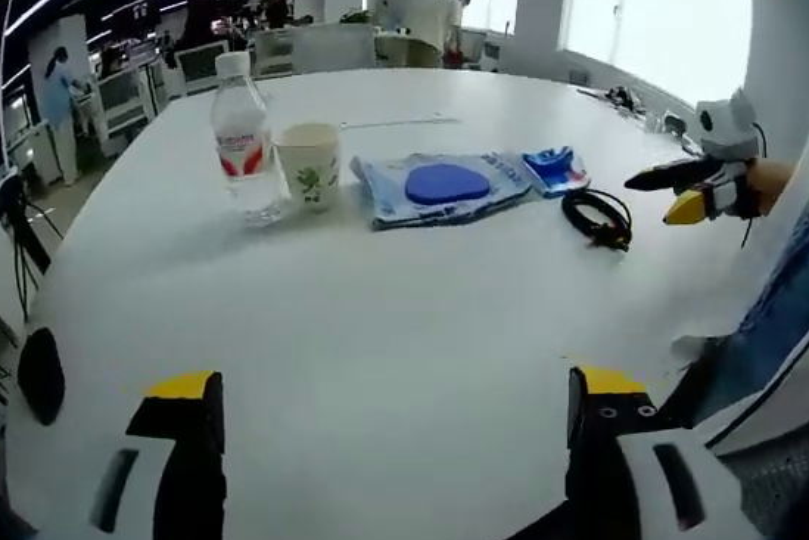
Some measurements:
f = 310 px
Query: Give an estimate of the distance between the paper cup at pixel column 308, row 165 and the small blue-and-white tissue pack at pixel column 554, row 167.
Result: ~34.8 cm.
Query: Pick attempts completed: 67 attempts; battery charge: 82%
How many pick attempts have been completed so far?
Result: So far, 67 pick attempts have been completed.
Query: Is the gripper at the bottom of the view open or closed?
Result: It's open.
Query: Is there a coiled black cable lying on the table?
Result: Yes, there is.
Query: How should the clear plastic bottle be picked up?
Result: Grip it gently around the body so the thin plastic doesn't get crushed, and keep it upright.
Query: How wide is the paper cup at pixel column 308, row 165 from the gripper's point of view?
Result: ~5.9 cm.
